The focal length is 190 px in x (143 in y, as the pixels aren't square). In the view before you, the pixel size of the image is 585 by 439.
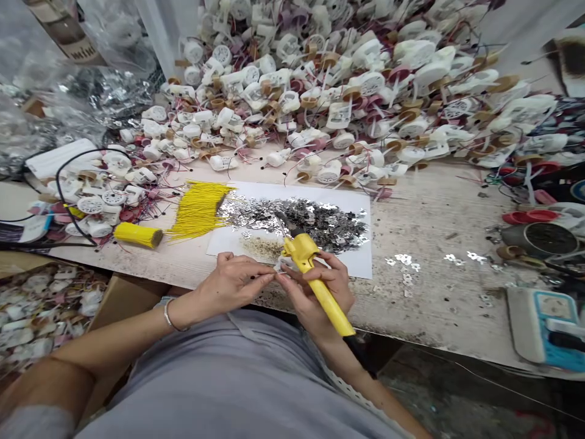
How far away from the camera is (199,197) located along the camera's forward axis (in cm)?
34.7

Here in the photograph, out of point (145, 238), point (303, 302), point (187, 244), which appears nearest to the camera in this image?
point (303, 302)

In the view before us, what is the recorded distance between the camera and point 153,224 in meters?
0.325

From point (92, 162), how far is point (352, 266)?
23.39 inches

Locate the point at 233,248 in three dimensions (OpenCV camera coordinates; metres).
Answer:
(-0.107, 0.072, 0.340)

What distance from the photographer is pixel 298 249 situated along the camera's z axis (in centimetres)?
26.5

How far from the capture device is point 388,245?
408mm

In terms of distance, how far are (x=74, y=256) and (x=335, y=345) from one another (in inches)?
19.09

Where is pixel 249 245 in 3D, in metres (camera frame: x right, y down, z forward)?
(-0.079, 0.065, 0.350)

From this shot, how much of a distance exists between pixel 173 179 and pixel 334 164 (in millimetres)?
341

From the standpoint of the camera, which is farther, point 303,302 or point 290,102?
point 290,102

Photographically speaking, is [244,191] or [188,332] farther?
[244,191]

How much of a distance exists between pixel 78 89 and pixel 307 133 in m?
0.516

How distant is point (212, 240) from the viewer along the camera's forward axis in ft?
1.106

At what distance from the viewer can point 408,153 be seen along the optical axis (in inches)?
16.90

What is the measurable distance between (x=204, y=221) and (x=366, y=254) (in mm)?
301

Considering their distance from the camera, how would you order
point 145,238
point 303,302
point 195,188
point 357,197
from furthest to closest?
1. point 357,197
2. point 195,188
3. point 145,238
4. point 303,302

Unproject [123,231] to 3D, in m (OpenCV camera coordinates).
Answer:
(-0.300, 0.029, 0.270)

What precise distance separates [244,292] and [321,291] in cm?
8.9

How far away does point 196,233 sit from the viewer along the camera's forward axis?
0.334m

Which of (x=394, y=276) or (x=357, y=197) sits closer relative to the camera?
(x=394, y=276)

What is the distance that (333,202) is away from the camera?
0.413m

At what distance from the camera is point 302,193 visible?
0.412 metres
